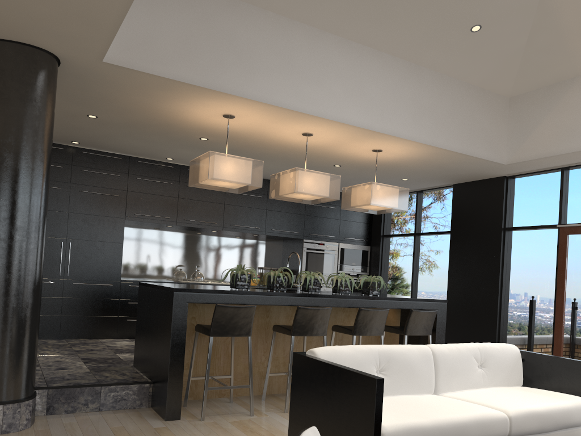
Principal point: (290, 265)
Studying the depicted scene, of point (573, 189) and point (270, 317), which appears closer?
point (270, 317)

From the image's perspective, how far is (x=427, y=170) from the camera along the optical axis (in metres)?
6.62

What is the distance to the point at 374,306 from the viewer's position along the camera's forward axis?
507cm

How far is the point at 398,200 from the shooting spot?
18.4ft

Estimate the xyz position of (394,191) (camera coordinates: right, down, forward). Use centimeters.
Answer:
(115, -83, 557)

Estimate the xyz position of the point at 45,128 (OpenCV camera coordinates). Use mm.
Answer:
(-1786, -1002, 3653)

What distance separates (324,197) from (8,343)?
308 centimetres

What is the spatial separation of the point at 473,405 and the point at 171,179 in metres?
5.40

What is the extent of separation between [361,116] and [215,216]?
10.5 ft

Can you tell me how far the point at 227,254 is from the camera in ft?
27.4

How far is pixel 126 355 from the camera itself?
222 inches

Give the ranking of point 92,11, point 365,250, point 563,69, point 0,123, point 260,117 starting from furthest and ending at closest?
point 365,250, point 563,69, point 260,117, point 0,123, point 92,11

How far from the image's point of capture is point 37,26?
325 cm

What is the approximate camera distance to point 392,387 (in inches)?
128

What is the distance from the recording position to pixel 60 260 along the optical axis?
21.1 feet

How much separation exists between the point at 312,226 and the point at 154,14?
15.9 ft

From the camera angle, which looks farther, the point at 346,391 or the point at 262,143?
the point at 262,143

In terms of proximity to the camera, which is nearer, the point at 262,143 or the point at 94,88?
the point at 94,88

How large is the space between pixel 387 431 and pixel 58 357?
13.1 ft

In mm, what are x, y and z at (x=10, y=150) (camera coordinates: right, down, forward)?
(-1953, -804, 3493)

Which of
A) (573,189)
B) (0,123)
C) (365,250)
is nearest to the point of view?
(0,123)

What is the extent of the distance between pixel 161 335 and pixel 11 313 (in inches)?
45.7

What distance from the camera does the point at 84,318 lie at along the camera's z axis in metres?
6.60
